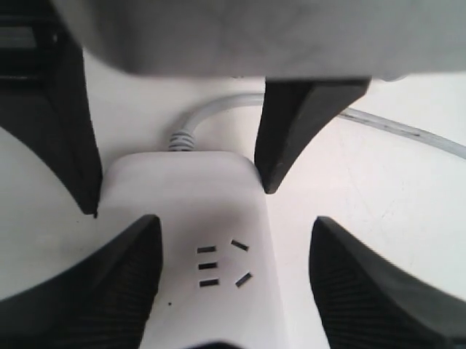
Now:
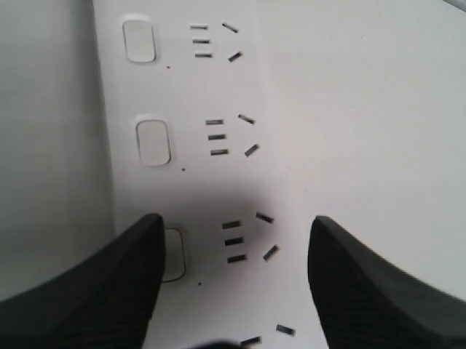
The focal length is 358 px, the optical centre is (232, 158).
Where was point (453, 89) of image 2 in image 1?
out of view
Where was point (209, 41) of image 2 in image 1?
[214, 265]
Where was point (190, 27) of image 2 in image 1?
[195, 252]
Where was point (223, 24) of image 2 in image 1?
[229, 242]
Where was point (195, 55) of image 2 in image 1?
[198, 284]
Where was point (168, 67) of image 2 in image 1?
[169, 301]
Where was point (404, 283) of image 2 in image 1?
on the gripper
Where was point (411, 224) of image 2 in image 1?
out of view
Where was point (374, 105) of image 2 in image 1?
hidden
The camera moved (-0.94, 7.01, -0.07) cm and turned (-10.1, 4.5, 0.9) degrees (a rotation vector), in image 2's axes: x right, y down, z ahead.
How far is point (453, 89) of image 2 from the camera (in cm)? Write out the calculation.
Same point in image 1: out of view, so can't triangulate
Depth by eye ≈ 24.4 cm
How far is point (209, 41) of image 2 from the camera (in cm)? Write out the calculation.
Same point in image 1: (214, 265)
Lens distortion: small
Without the rotation = (214, 265) rotated by (10.1, -4.5, -0.9) degrees = (188, 200)
Parallax in y = 200 - 41 = 159 px
Pixels from centre = 200 - 158 = 42 px
Depth = (focal length · move down - pixels from centre · move ahead) / parallax = (358 · 7.01 - 42 · (-0.07)) / 159 = (2509.58 - (-2.94)) / 159 = 2512.52 / 159 = 15.8 cm
